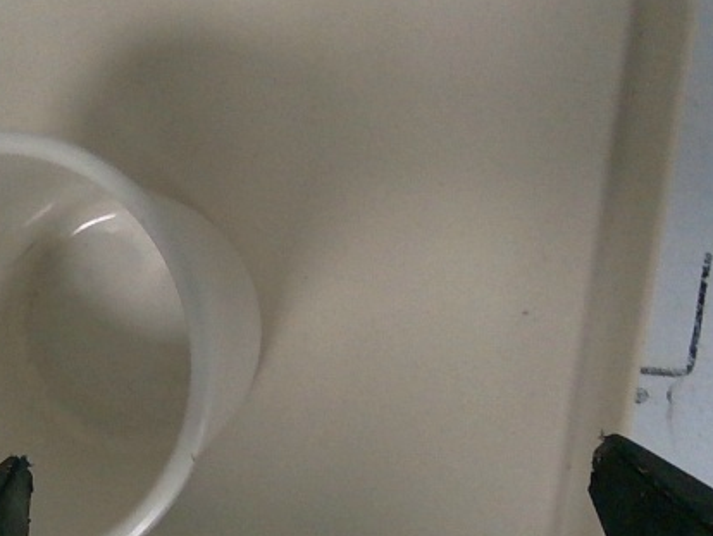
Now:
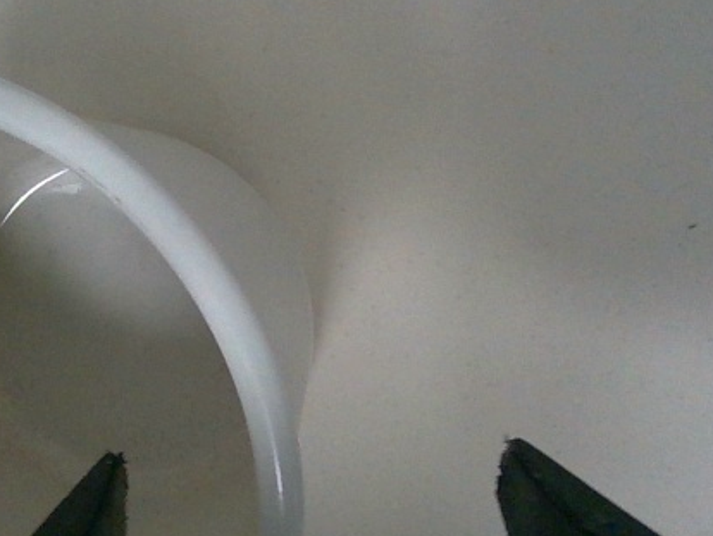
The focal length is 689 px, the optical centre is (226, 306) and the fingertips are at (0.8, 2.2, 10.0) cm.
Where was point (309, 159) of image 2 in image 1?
[275, 234]
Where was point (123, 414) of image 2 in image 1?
[117, 397]
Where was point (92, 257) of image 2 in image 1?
[116, 280]
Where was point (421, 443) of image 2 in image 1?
[321, 445]
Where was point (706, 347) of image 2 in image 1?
[530, 396]
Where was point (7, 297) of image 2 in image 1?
[52, 298]
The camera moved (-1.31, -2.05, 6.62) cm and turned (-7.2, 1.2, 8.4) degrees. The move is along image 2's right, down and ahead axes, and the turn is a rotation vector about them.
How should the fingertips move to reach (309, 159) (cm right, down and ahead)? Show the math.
In image 1: (275, 234)
Lens distortion: small
Without the rotation = (275, 234) rotated by (7.2, -1.2, -8.4) degrees = (244, 140)
Disparity in x = 244 − 309 = -65 px
Pixels from centre = 244 − 226 = 18 px
Depth = (focal length × move right − pixels from centre × move ahead) / disparity = (689 × (-1.31) − 18 × 6.62) / (-65) = (-902.59 − 119.16) / (-65) = -1021.75 / (-65) = 15.7 cm
Right of the camera = (x − centre x) × depth / focal length = (309 − 226) × 15.7 / 689 = 1.9 cm
Down from the camera = (y − centre y) × depth / focal length = (159 − 306) × 15.7 / 689 = -3.3 cm
Offset = (right, down, depth) − fingertips = (1.9, -3.3, 15.7) − (0.8, 2.2, 10.0) = (1.1, -5.5, 5.7) cm
If I closed now, would that point be between the fingertips? no
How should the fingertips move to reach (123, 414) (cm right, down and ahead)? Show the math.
In image 1: (117, 397)
Lens distortion: small
Without the rotation = (117, 397) rotated by (7.2, -1.2, -8.4) degrees = (111, 326)
Disparity in y = 326 − 414 = -88 px
Pixels from centre = 326 − 306 = 20 px
Depth = (focal length × move down − pixels from centre × move ahead) / disparity = (689 × (-2.05) − 20 × 6.62) / (-88) = (-1412.45 − 132.4) / (-88) = -1544.85 / (-88) = 17.6 cm
Right of the camera = (x − centre x) × depth / focal length = (123 − 226) × 17.6 / 689 = -2.6 cm
Down from the camera = (y − centre y) × depth / focal length = (414 − 306) × 17.6 / 689 = 2.8 cm
Offset = (right, down, depth) − fingertips = (-2.6, 2.8, 17.6) − (0.8, 2.2, 10.0) = (-3.4, 0.6, 7.6) cm
If I closed now, would that point be between the fingertips? no
